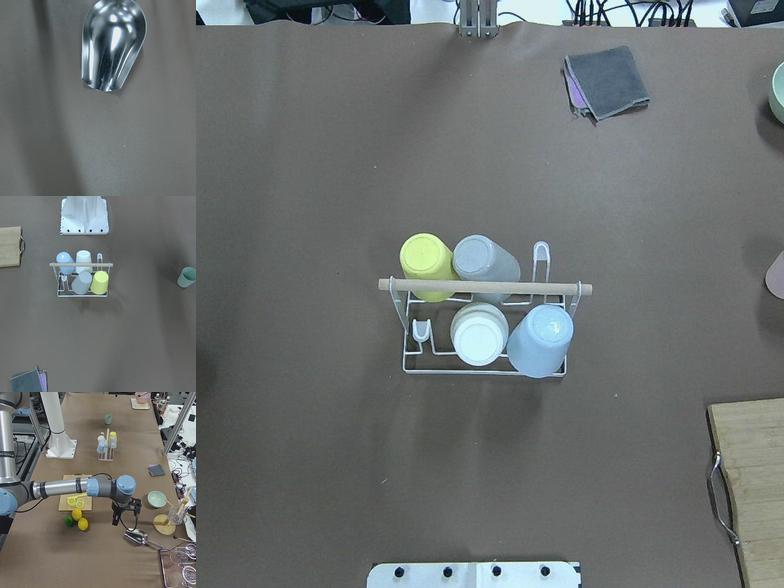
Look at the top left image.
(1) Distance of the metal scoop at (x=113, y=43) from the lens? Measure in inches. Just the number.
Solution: 12.5
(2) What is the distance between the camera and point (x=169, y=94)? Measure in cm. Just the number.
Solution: 35.4
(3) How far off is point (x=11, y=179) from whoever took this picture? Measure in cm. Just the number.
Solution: 35.3
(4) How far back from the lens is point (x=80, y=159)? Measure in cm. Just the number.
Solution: 35.5
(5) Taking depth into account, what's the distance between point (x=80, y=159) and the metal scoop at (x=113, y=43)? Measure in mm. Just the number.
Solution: 209
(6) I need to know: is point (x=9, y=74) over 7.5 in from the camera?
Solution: yes
